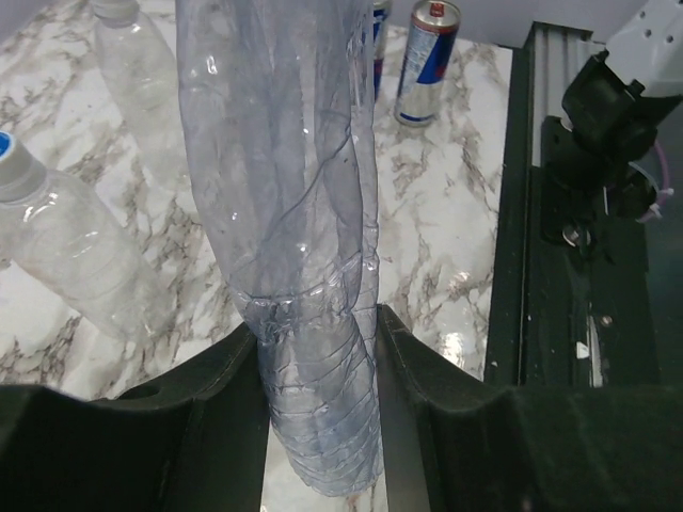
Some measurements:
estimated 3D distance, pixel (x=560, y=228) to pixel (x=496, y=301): 12cm
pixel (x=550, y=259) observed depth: 45cm
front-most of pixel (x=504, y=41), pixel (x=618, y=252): pixel (x=618, y=252)
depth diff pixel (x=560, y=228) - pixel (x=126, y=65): 13cm
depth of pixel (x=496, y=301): 42cm
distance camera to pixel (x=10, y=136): 22cm
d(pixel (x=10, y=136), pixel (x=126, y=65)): 15cm
